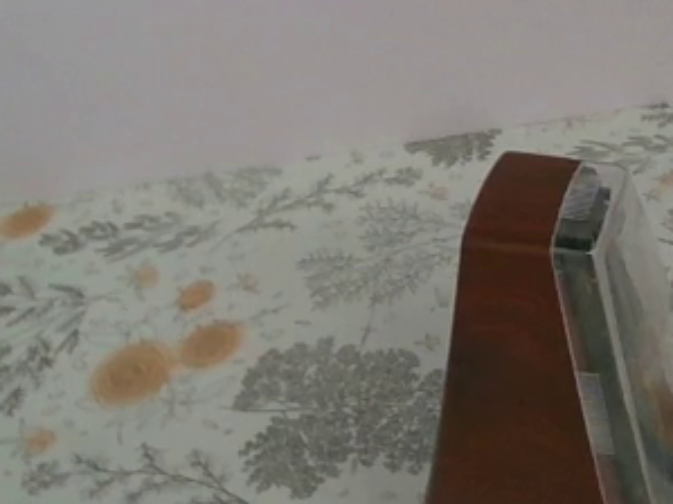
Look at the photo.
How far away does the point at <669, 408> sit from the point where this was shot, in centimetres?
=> It's 29.4 centimetres away.
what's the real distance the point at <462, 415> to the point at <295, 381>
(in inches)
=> About 8.1 inches apart.
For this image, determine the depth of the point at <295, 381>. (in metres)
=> I'd say 0.488 metres.
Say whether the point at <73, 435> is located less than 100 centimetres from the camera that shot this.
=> yes
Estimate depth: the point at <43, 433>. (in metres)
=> About 0.506 metres.
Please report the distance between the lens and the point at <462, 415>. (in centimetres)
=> Somewhere near 29.1 centimetres.
